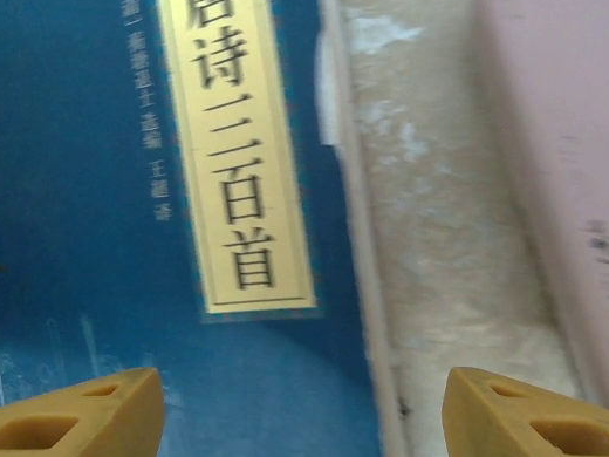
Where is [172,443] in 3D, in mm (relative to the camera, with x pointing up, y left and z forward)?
(-59, 36, 126)

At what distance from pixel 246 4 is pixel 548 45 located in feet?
0.218

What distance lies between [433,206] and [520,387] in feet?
0.155

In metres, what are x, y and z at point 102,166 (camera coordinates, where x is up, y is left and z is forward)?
(0.017, 0.056, 0.126)

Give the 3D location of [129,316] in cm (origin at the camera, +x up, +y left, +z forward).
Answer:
(-2.4, 4.8, 12.7)

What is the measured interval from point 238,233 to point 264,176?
16 mm

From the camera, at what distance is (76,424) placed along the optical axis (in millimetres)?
69

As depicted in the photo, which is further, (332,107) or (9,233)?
(9,233)

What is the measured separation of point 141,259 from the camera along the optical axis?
0.124m

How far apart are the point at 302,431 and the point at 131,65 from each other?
104mm

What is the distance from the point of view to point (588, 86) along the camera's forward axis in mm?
83

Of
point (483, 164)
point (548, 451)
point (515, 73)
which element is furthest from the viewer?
point (483, 164)

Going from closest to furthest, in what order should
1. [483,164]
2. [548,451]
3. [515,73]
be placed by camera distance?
[548,451] → [515,73] → [483,164]

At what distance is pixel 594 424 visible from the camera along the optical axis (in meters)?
0.070

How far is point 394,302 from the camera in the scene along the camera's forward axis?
11.9cm

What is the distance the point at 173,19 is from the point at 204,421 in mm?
105

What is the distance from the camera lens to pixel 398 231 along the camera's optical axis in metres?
0.117

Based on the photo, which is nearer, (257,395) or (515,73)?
(515,73)

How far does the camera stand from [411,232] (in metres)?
0.116

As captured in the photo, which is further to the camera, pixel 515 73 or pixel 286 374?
pixel 286 374

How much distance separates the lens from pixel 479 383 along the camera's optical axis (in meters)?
0.083

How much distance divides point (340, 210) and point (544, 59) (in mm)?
49

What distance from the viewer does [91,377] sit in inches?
5.22
